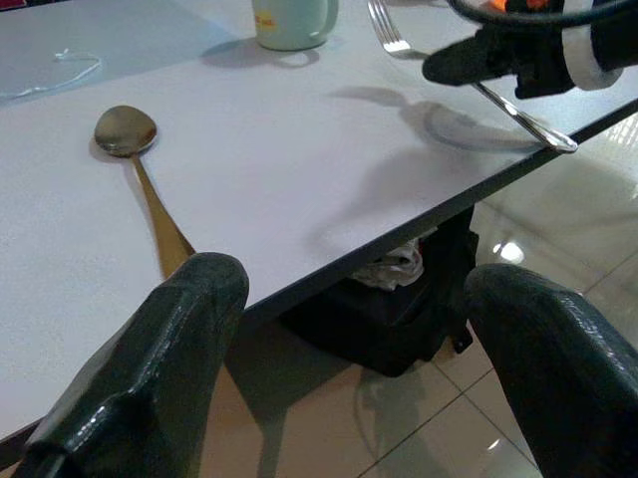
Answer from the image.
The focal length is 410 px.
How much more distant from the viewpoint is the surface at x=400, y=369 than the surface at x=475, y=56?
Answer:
58.8cm.
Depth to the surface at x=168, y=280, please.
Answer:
8.1cm.
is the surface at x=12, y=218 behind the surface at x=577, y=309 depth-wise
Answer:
Yes.
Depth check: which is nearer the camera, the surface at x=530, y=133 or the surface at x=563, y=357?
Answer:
The surface at x=563, y=357.
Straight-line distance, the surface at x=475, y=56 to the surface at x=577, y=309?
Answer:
24.0cm.
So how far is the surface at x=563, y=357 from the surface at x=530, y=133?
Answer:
26.0cm.
